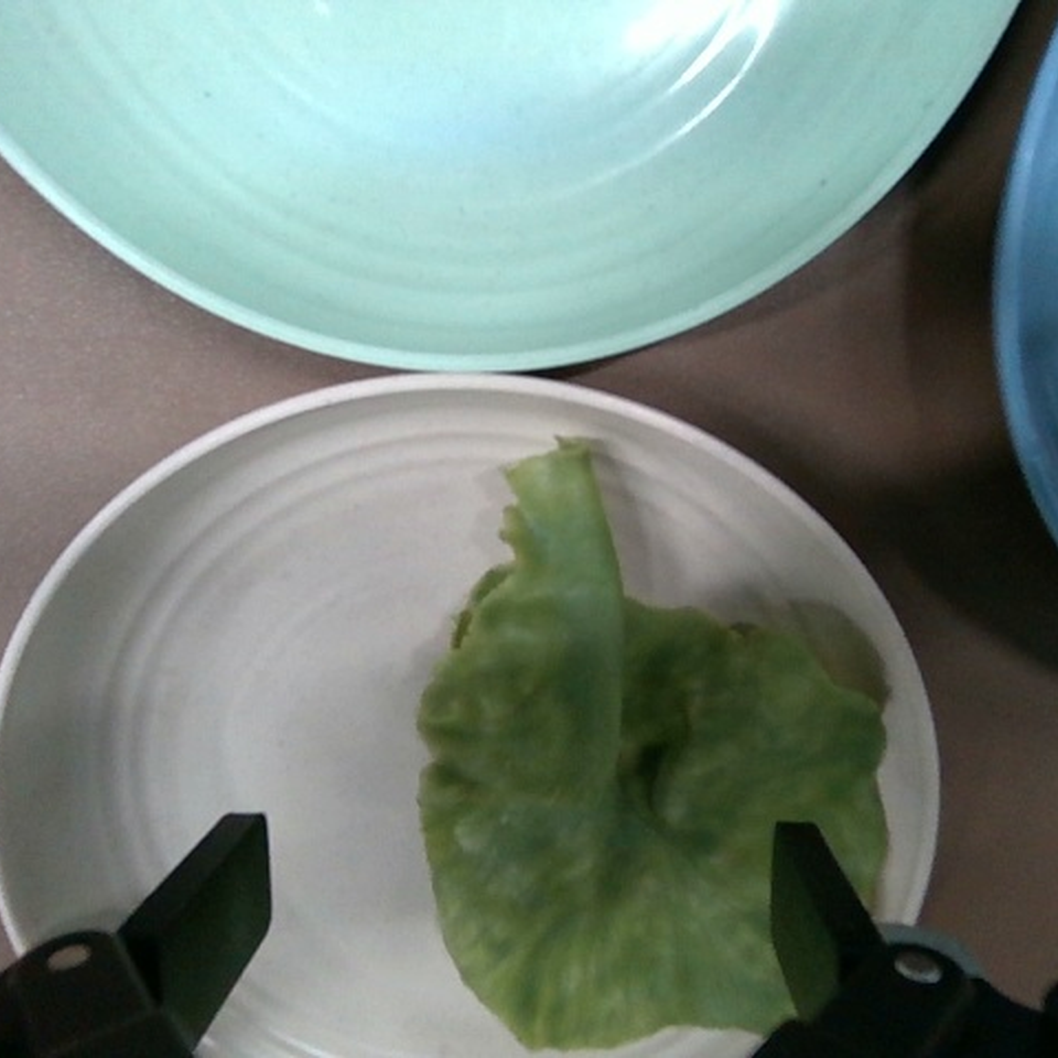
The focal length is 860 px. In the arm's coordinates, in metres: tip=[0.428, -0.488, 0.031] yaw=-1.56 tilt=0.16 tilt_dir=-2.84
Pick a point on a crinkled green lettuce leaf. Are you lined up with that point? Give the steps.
Crinkled green lettuce leaf: pixel (635, 796)
Where the gripper would land: (523, 802)
Error right in the image ≈ 0.025 m
Error up in the image ≈ -0.002 m
Image right, in the arm's axes = (cos(yaw), sin(yaw)) = (cos(-1.56), sin(-1.56)) = (0.011, -1.000)
Image up, in the arm's axes = (-sin(yaw), cos(yaw)) = (1.000, 0.011)
Move = error right · image right + error up · image up = 0.025 · (0.011, -1.000) + (-0.002) · (1.000, 0.011) = (-0.002, -0.025) m
Target = tip + move = (0.428, -0.488) + (-0.002, -0.025) = (0.426, -0.513) m
Length of the move = √((-0.002)² + (-0.025)²) = 0.025 m
Lined up (within 0.02 m)? 0.025 ≥ 0.02, so no
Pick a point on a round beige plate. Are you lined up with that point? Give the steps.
Round beige plate: pixel (219, 620)
Where the gripper would land: (523, 802)
Error right in the image ≈ -0.065 m
Error up in the image ≈ 0.041 m
Image right, in the arm's axes = (cos(yaw), sin(yaw)) = (cos(-1.56), sin(-1.56)) = (0.011, -1.000)
Image up, in the arm's axes = (-sin(yaw), cos(yaw)) = (1.000, 0.011)
Move = error right · image right + error up · image up = -0.065 · (0.011, -1.000) + 0.041 · (1.000, 0.011) = (0.040, 0.065) m
Target = tip + move = (0.428, -0.488) + (0.040, 0.065) = (0.468, -0.423) m
Length of the move = √(0.040² + 0.065²) = 0.076 m
Lined up (within 0.02 m)? 0.076 ≥ 0.02, so no
